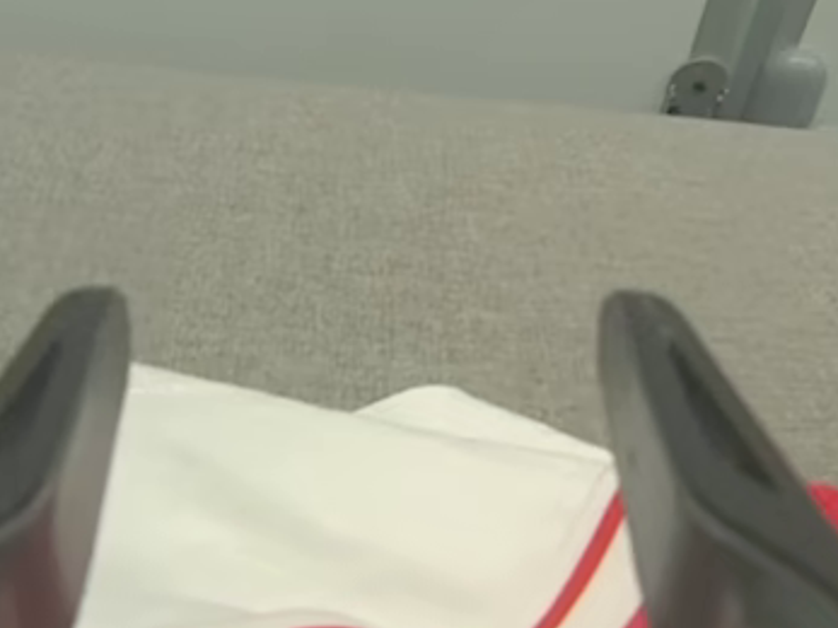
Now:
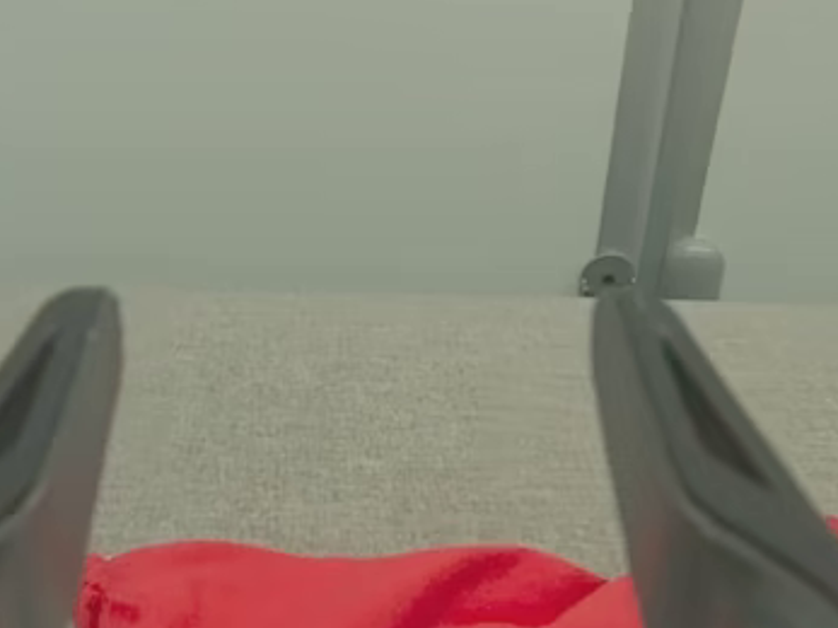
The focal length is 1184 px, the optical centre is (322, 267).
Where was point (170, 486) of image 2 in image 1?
[257, 330]
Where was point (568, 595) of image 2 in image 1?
hidden
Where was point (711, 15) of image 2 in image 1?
out of view
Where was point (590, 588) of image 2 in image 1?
hidden
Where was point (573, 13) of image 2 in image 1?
out of view
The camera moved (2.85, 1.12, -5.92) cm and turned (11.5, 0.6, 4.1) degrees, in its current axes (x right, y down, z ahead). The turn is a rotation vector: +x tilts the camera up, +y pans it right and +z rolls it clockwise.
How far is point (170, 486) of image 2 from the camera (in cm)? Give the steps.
In image 1: (257, 330)
Lens distortion: small
Corrected for the turn = (257, 330) rotated by (-11.5, -0.6, -4.1) degrees = (256, 579)
Shift in y = 579 - 486 = 93 px
Pixels from centre = 579 - 267 = 312 px
Depth = (focal length × move down - pixels from centre × move ahead) / shift = (1184 × 1.12 - 312 × (-5.92)) / 93 = (1326.08 - (-1847.04)) / 93 = 3173.12 / 93 = 34.1 cm
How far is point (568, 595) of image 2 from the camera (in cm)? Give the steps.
In image 1: hidden, so can't triangulate
Depth by eye ≈ 27.4 cm
